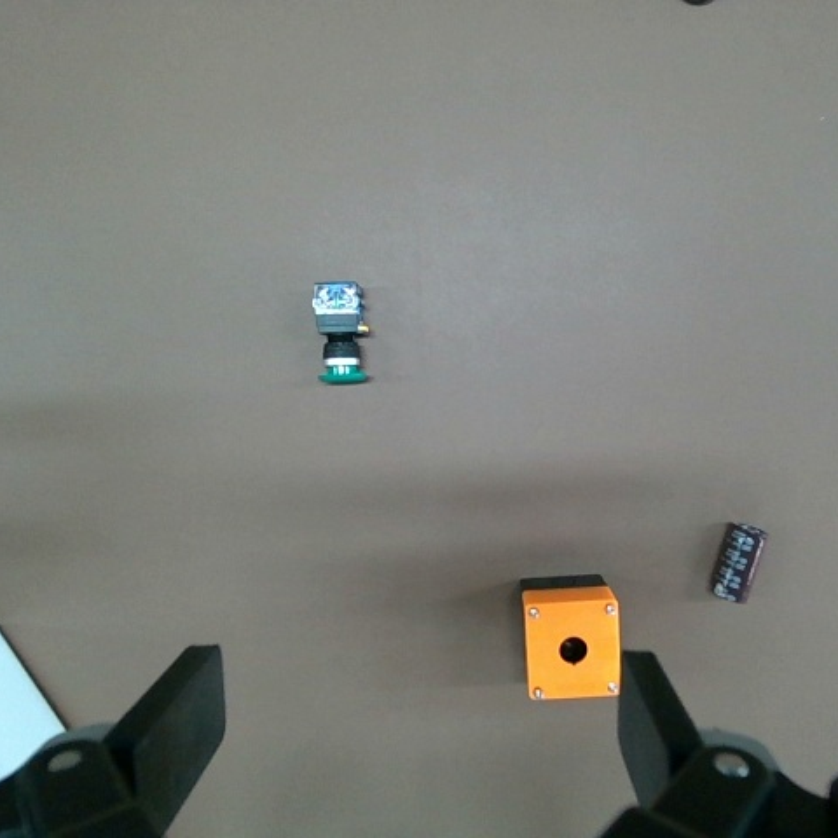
How deep is the orange box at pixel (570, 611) relative to the fingertips, in the gripper's pointing direction? (Unit: cm) Digits only.
34.3

Check: the orange box lies to the left of the end effector?
no

